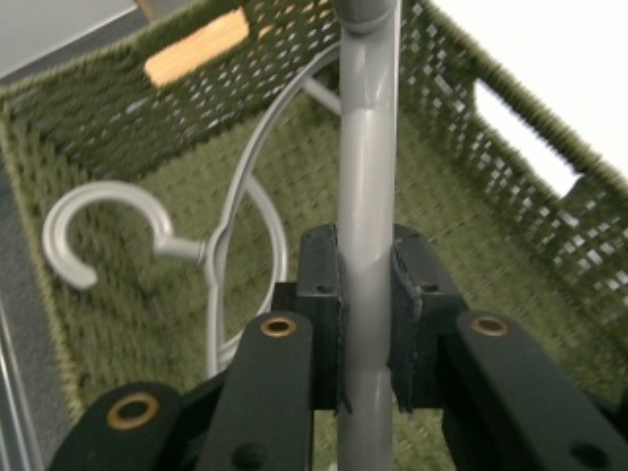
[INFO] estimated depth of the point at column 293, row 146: 13.7 in
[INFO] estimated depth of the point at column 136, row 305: 11.5 in
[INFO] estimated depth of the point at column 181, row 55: 12.1 in
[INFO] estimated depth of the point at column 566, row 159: 8.0 in
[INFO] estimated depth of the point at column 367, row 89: 3.7 in
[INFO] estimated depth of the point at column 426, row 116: 12.6 in
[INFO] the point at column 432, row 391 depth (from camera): 3.2 in
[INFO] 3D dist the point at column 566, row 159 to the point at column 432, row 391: 6.7 in
